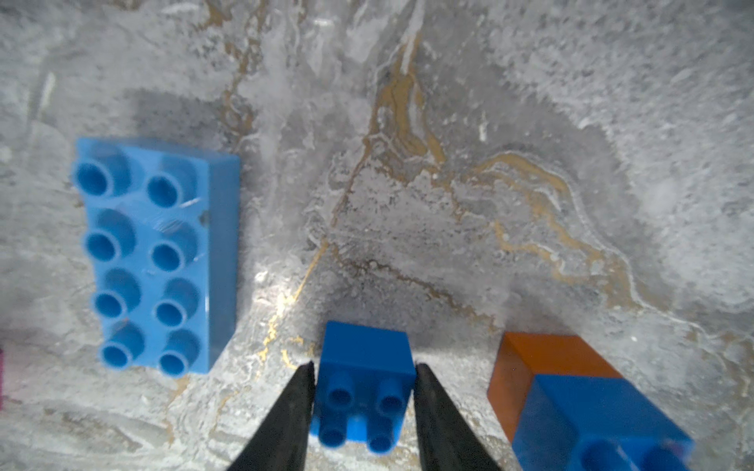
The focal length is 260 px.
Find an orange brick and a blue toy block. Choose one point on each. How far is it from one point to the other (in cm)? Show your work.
Orange brick: pixel (532, 354), depth ≈ 9.3 cm
Blue toy block: pixel (367, 370), depth ≈ 8.3 cm
Difference in the image plane ≈ 5.9 cm
Depth difference = 9.3 - 8.3 = 1.0 cm
Distance = sqrt(difference in the image plane^2 + depth difference^2) = sqrt(5.9^2 + 1.0^2) = 6.0 cm
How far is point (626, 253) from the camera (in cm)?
9.5
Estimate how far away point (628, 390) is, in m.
0.08
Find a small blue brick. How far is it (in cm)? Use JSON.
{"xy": [590, 426], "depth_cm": 7.0}
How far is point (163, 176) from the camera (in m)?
0.06
